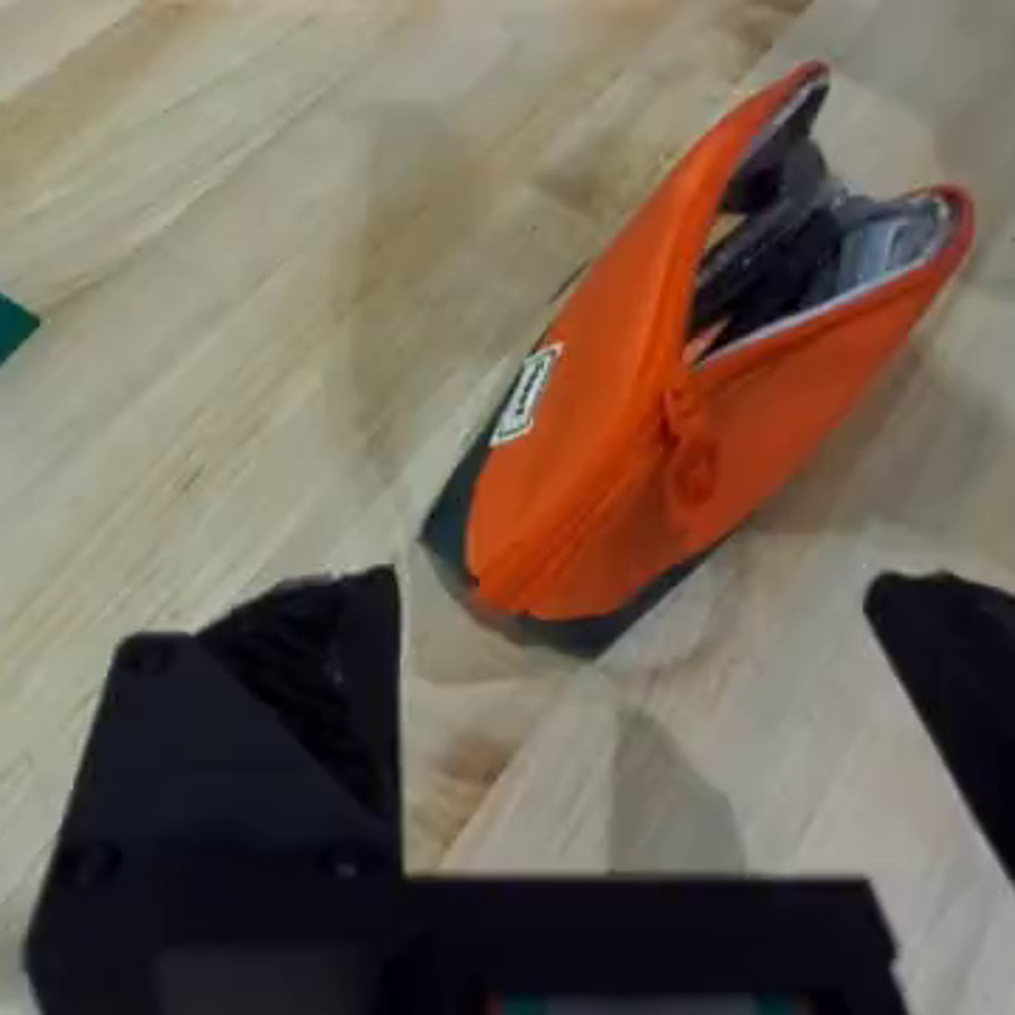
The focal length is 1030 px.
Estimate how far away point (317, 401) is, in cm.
38.2
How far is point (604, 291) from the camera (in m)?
0.328
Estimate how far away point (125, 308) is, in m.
0.388
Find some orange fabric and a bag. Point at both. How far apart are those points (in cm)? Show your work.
Orange fabric: at (666, 441), depth: about 28.8 cm
Bag: at (745, 305), depth: about 38.1 cm
Difference in the image plane: about 7.8 cm
Depth difference = 38.1 - 28.8 = 9.3 cm
Total distance = sqrt(difference in the image plane^2 + depth difference^2) = sqrt(7.8^2 + 9.3^2) = 12.1 cm
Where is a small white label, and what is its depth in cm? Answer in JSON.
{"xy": [514, 424], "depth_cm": 33.8}
